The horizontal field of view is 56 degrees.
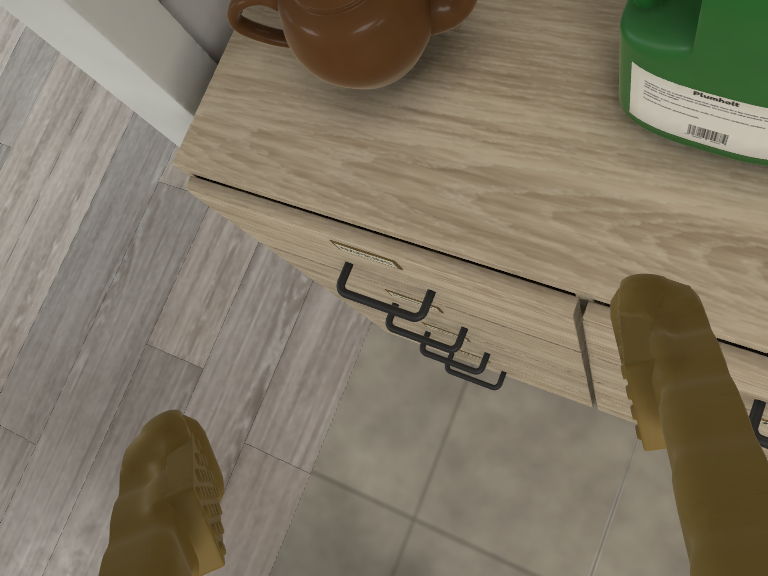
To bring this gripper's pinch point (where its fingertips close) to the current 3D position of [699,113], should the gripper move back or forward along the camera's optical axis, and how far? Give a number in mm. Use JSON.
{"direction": "forward", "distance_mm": 357}

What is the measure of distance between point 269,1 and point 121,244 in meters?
1.256

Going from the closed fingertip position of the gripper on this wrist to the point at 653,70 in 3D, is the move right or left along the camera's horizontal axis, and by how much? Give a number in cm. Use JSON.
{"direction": "right", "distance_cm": 18.5}

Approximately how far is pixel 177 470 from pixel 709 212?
1.736 feet

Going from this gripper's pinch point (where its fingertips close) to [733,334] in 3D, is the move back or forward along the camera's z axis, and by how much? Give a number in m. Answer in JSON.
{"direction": "forward", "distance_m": 0.371}

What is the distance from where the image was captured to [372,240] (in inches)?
26.43

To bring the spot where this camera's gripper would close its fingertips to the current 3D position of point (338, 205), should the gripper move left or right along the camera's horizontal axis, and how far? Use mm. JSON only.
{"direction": "left", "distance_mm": 48}

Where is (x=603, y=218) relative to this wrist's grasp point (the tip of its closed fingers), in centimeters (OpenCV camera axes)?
(17.5, -8.2, 42.3)

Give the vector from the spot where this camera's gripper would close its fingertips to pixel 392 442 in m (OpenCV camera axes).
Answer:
(0.011, 0.283, 1.262)

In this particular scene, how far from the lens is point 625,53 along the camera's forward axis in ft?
1.725

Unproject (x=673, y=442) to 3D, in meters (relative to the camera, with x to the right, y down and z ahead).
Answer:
(0.043, 0.023, 0.107)

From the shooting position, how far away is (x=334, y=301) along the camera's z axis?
1550 millimetres

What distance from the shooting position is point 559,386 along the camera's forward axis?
1155 mm

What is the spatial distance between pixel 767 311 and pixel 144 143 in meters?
1.602

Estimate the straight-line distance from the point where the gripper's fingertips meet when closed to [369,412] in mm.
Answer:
1312

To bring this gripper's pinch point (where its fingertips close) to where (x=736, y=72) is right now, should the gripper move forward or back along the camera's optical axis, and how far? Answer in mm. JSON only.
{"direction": "forward", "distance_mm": 293}

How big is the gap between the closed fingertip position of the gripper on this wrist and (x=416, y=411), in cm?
128.5

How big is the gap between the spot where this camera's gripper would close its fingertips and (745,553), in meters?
0.099

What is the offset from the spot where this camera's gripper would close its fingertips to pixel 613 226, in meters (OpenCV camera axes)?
(0.181, -0.075, 0.419)

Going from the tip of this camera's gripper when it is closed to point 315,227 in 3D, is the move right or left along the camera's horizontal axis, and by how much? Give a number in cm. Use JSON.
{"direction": "left", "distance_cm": 7.2}
